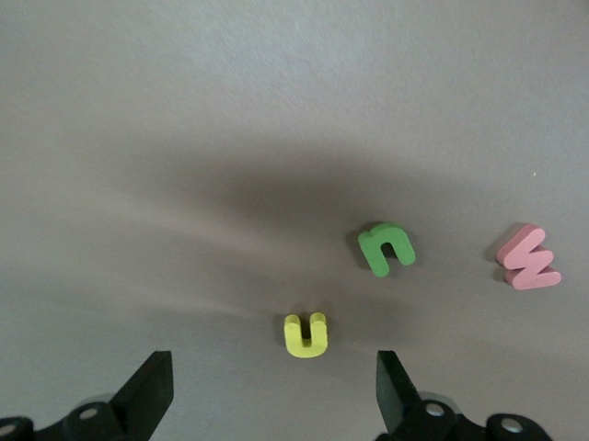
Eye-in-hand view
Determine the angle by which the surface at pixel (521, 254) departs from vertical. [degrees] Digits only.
89
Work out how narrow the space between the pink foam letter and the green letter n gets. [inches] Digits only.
1.7
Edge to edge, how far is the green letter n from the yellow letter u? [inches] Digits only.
1.5
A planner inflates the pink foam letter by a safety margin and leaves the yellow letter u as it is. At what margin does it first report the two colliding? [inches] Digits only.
3.7
